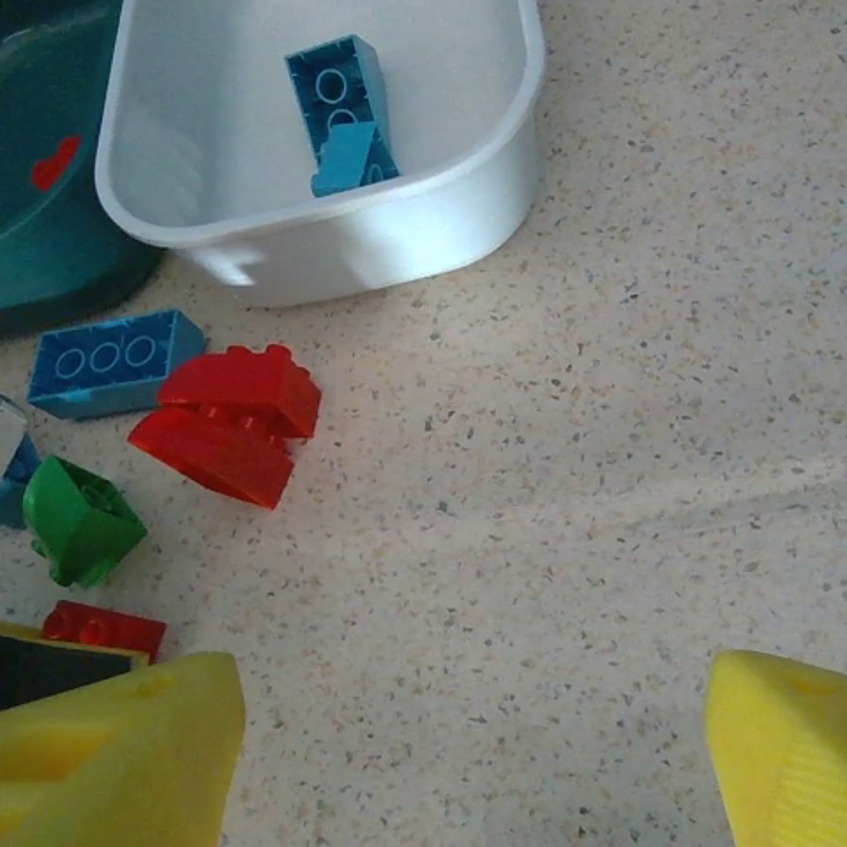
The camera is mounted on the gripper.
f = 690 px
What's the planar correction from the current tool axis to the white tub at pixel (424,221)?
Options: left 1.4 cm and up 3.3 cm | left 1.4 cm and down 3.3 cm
left 1.4 cm and up 3.3 cm
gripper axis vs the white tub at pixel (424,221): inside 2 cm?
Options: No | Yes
No
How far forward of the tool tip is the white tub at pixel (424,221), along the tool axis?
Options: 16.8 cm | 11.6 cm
16.8 cm
